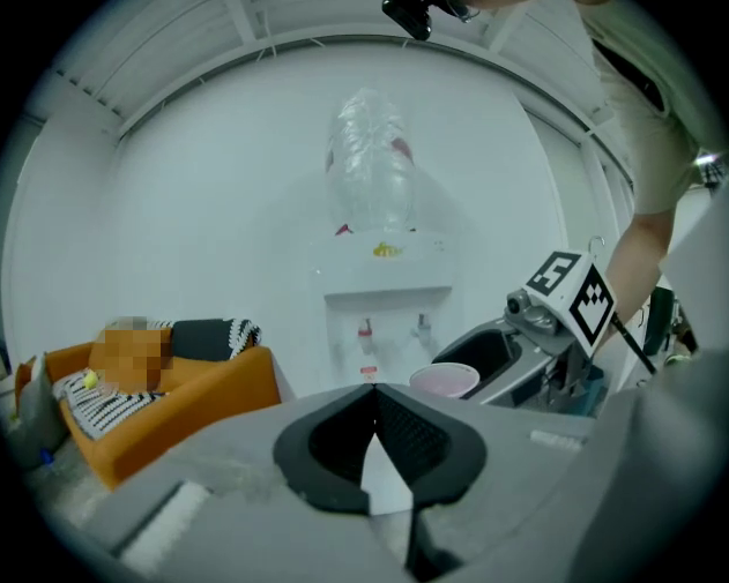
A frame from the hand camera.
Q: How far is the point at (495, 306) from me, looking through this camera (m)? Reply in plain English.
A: From where the picture was taken, the point at (495, 306) is about 0.686 m away.
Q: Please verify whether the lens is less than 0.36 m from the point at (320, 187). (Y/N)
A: N
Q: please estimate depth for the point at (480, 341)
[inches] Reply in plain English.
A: The distance from the camera to the point at (480, 341) is 7.6 in.
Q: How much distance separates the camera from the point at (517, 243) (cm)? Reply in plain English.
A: The point at (517, 243) is at a depth of 69.5 cm.
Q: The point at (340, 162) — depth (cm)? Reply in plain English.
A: The depth of the point at (340, 162) is 36.1 cm.
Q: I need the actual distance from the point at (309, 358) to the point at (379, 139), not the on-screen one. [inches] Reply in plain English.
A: Taking depth into account, the point at (309, 358) and the point at (379, 139) are 30.7 in apart.
